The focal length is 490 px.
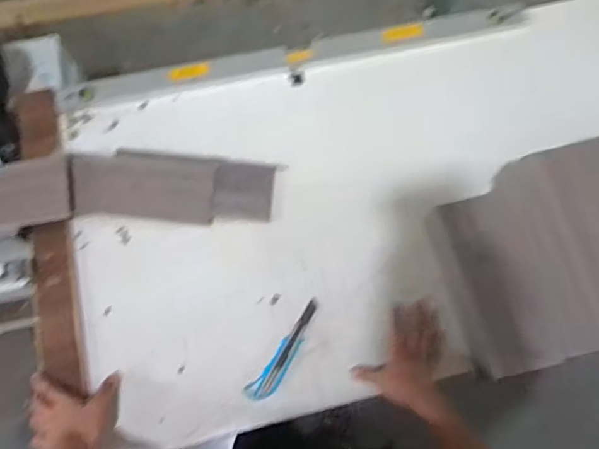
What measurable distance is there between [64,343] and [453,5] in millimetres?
2136

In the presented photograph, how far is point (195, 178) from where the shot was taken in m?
0.905

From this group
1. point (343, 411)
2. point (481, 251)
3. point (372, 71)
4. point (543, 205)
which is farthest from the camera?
point (343, 411)

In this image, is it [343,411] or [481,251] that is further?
[343,411]

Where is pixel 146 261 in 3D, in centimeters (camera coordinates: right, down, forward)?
(-28.0, 6.8, 89.2)

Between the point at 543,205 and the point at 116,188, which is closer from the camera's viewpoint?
the point at 543,205

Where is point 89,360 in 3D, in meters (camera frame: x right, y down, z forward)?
(-0.360, 0.232, 0.833)

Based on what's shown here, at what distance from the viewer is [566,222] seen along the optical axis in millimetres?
733

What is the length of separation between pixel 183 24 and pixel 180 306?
1.481 meters

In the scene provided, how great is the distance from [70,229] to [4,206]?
12.1 centimetres

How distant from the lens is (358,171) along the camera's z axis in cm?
97.3

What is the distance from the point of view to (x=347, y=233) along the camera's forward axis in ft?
3.106

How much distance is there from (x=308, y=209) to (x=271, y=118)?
0.734 ft

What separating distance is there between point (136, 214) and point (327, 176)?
37.1cm

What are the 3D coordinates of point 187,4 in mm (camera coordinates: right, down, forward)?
(-450, -885, 1956)

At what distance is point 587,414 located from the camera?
163.8 centimetres

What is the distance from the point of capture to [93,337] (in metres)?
0.844

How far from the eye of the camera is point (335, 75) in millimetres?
1012

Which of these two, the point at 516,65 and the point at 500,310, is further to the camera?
the point at 516,65

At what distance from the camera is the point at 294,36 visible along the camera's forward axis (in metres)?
2.081

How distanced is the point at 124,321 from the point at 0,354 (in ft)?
3.677

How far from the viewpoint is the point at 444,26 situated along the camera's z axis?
1.031 metres

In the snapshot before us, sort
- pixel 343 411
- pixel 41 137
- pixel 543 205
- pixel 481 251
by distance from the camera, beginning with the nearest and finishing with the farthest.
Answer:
pixel 543 205 < pixel 481 251 < pixel 41 137 < pixel 343 411
